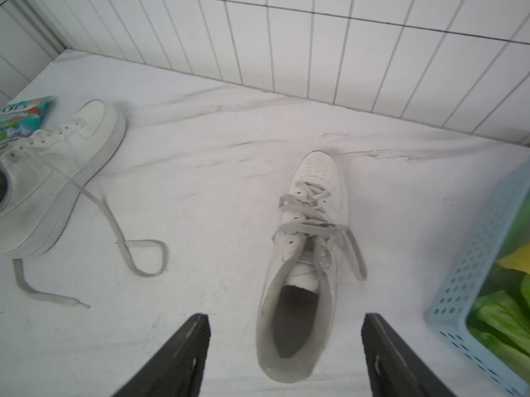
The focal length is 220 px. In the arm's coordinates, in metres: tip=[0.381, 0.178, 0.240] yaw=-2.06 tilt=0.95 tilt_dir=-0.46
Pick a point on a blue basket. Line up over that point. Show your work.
Blue basket: pixel (527, 179)
Where the gripper would land: (292, 325)
Error right in the image ≈ 0.291 m
Error up in the image ≈ 0.150 m
Image right, in the arm's axes = (cos(yaw), sin(yaw)) = (cos(-2.06), sin(-2.06)) = (-0.470, -0.883)
Image up, in the arm's axes = (-sin(yaw), cos(yaw)) = (0.883, -0.470)
Move = error right · image right + error up · image up = 0.291 · (-0.470, -0.883) + 0.150 · (0.883, -0.470) = (-0.004, -0.327) m
New position = tip + move = (0.381, 0.178) + (-0.004, -0.327) = (0.377, -0.149) m
Distance to move = √((-0.004)² + (-0.327)²) = 0.327 m
Lined up already (within 0.02 m)? 0.327 ≥ 0.02, so no
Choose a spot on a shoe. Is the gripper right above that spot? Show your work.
Shoe: pixel (315, 243)
Where the gripper would land: (292, 325)
Error right in the image ≈ 0.025 m
Error up in the image ≈ 0.071 m
Image right, in the arm's axes = (cos(yaw), sin(yaw)) = (cos(-2.06), sin(-2.06)) = (-0.470, -0.883)
Image up, in the arm's axes = (-sin(yaw), cos(yaw)) = (0.883, -0.470)
Move = error right · image right + error up · image up = 0.025 · (-0.470, -0.883) + 0.071 · (0.883, -0.470) = (0.051, -0.055) m
New position = tip + move = (0.381, 0.178) + (0.051, -0.055) = (0.432, 0.123) m
Distance to move = √(0.051² + (-0.055)²) = 0.075 m
Lined up (within 0.02 m)? 0.075 ≥ 0.02, so no
